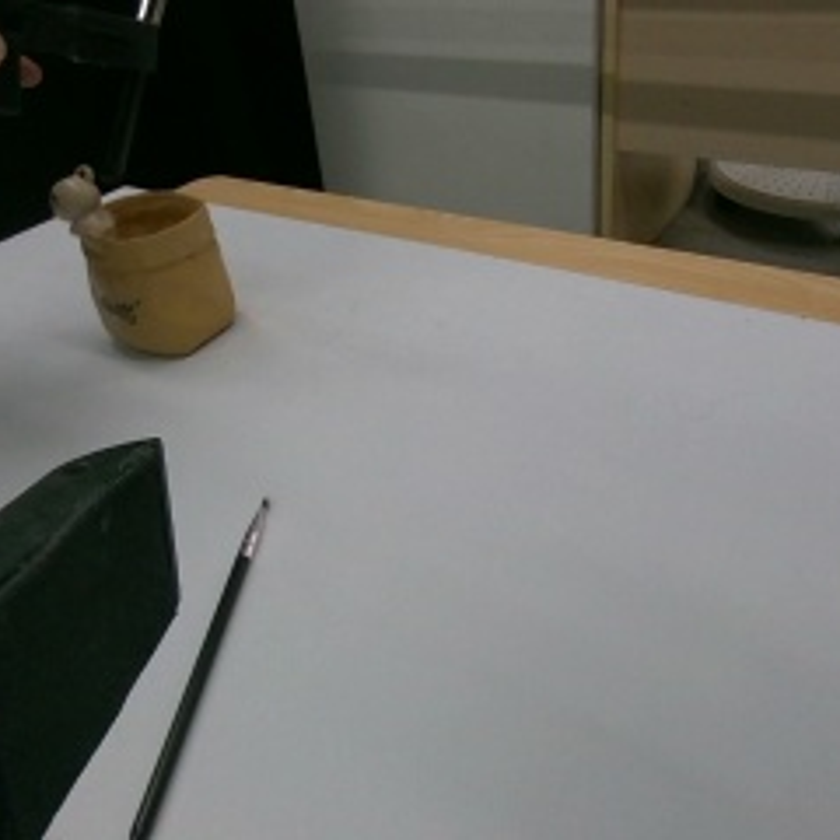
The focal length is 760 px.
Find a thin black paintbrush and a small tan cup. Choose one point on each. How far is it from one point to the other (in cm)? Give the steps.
Thin black paintbrush: at (148, 806), depth ≈ 23.0 cm
Small tan cup: at (155, 267), depth ≈ 42.0 cm
Difference across the image ≈ 21.4 cm
Depth difference = 42.0 − 23.0 = 19.0 cm
Distance = √(difference across the image² + depth difference²) = √(21.4² + 19.0²) = 28.6 cm
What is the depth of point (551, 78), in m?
1.495
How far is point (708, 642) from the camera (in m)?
0.262
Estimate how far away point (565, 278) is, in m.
0.488
